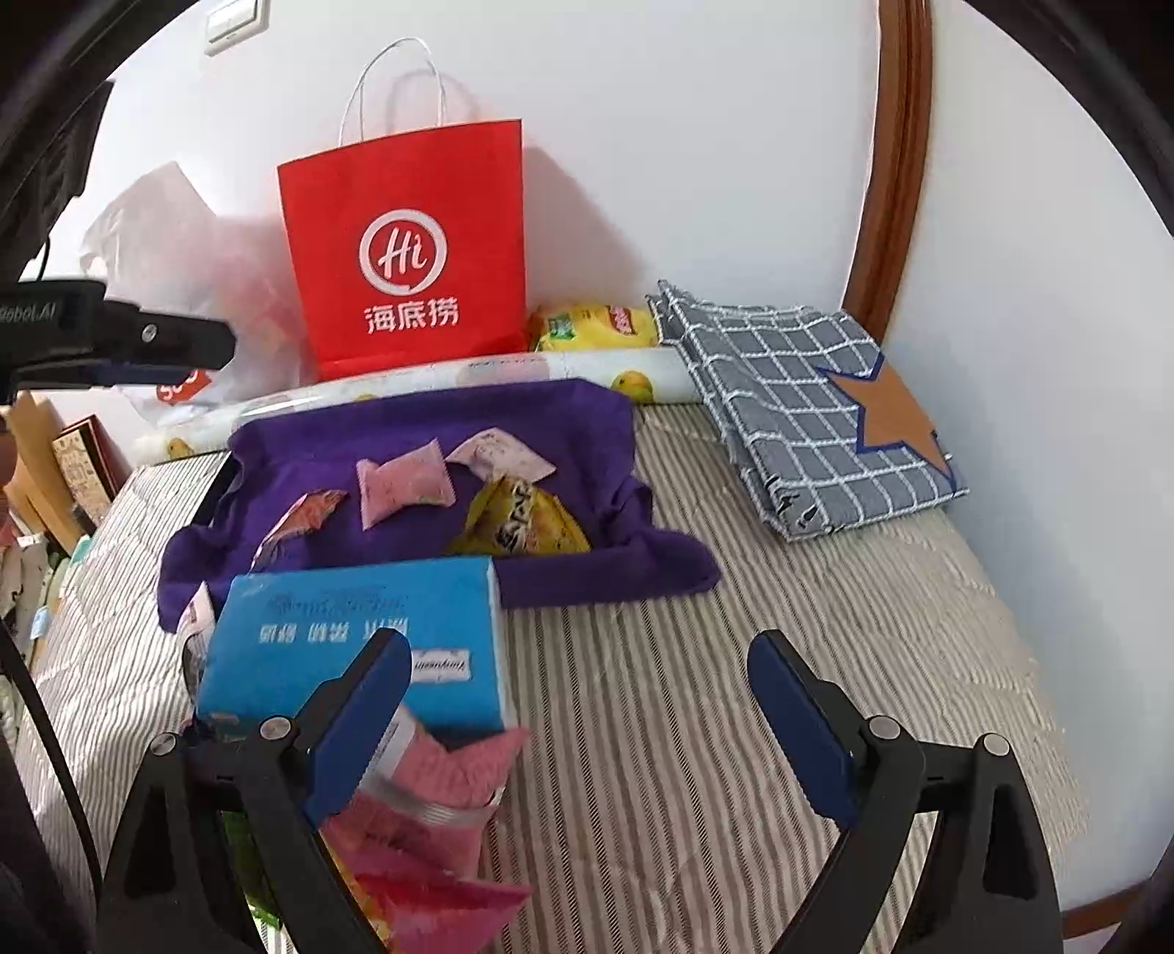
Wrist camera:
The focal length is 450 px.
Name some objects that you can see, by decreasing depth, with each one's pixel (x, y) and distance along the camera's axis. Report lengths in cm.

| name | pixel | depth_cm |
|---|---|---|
| yellow snack packet | [586, 326] | 45.9 |
| white patterned roll | [658, 375] | 41.2 |
| purple cloth | [585, 429] | 35.6 |
| folded gray plaid cloth | [822, 434] | 35.5 |
| red paper bag | [407, 249] | 33.6 |
| pink packet | [491, 454] | 33.3 |
| pink packet | [420, 475] | 31.2 |
| red snack wrapper | [309, 512] | 28.2 |
| yellow snack packet | [509, 516] | 24.8 |
| blue box | [276, 637] | 17.0 |
| pink snack bag | [425, 800] | 12.0 |

